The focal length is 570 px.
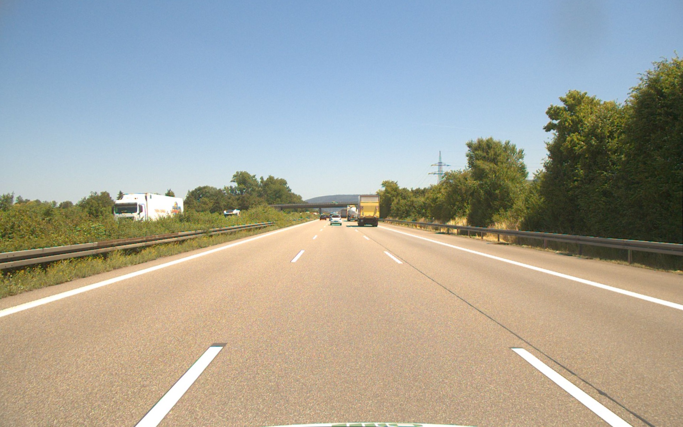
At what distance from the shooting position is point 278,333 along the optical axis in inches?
292

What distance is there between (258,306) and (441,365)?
176 inches

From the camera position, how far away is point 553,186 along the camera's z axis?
33.0m

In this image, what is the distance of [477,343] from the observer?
6968mm

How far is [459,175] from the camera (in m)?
64.2

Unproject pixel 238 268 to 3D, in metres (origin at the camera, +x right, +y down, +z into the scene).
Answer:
(-3.06, 1.57, 16.22)

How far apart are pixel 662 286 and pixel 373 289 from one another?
6382 mm

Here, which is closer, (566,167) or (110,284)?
(110,284)

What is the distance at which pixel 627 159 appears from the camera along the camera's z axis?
25296 millimetres

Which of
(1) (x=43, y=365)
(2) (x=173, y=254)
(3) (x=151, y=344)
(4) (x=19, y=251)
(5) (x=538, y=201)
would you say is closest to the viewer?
(1) (x=43, y=365)

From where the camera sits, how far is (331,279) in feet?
45.0

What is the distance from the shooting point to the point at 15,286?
34.8 ft

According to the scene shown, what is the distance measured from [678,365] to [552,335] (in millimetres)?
1680

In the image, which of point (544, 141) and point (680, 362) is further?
point (544, 141)

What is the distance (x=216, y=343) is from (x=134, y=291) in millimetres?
5188

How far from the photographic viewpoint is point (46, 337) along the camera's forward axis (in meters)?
7.12

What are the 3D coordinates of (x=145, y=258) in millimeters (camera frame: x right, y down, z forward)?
(-6252, 1434, 17779)

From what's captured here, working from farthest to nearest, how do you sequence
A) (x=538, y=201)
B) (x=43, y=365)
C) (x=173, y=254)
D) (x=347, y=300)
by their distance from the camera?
(x=538, y=201) > (x=173, y=254) > (x=347, y=300) > (x=43, y=365)

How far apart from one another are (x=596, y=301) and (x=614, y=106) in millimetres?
20628

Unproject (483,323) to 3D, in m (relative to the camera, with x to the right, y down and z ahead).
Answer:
(1.92, 1.52, 8.10)

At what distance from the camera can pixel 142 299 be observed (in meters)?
10.3

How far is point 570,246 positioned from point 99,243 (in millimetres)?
21967

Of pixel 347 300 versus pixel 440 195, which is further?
pixel 440 195
